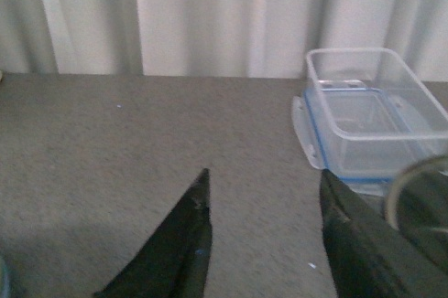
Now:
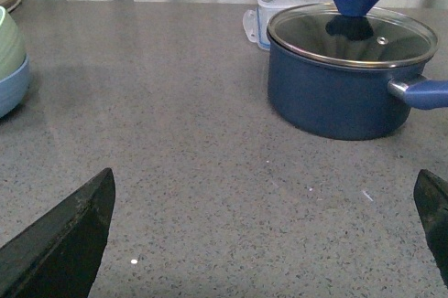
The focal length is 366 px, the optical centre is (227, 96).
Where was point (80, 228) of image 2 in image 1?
on the gripper
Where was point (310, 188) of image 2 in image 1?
out of view
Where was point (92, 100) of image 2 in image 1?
out of view
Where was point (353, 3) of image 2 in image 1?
out of view
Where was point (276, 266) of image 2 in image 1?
out of view
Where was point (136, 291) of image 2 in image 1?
out of view
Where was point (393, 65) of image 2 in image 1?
out of view
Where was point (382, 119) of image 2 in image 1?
out of view
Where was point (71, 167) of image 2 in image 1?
out of view
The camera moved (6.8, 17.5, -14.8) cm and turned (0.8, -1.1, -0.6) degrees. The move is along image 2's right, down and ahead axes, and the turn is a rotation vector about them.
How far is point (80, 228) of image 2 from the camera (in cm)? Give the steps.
Same point in image 1: it moves with the camera, so can't triangulate
Depth ≈ 8.0 cm
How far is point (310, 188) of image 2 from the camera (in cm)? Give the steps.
Same point in image 1: out of view, so can't triangulate
Depth ≈ 30.7 cm
